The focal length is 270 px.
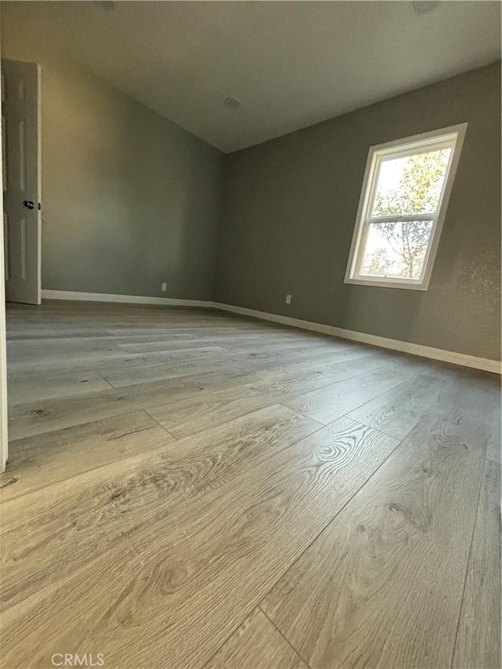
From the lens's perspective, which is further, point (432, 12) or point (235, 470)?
point (432, 12)

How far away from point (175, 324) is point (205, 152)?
313cm

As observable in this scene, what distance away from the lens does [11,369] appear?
1.13 meters

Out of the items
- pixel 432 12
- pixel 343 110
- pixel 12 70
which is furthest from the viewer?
pixel 343 110

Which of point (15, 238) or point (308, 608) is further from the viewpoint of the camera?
point (15, 238)

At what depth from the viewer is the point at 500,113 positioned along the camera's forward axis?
230 centimetres

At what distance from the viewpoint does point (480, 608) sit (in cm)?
48

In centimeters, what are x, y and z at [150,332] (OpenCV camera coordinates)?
(-79, -1, 214)

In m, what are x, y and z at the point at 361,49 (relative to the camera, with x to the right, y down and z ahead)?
(0.94, -2.44, 2.34)

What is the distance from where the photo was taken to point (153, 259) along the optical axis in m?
3.95

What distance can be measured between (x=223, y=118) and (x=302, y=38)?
1.54 m

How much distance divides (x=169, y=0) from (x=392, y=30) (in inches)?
70.2

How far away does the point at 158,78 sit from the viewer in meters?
2.99

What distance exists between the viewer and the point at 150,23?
7.82ft

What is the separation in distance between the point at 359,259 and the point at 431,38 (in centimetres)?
180

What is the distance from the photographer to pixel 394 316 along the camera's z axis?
292cm

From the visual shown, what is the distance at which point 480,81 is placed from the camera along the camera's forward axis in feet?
7.80

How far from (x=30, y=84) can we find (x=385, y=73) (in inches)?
125

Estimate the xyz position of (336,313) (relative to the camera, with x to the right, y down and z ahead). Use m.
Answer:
(1.05, -0.26, 3.36)

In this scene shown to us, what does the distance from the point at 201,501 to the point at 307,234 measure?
140 inches

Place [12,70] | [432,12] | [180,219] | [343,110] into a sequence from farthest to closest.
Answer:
[180,219]
[343,110]
[12,70]
[432,12]

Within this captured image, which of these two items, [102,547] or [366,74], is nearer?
[102,547]

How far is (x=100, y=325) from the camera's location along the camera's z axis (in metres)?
2.14
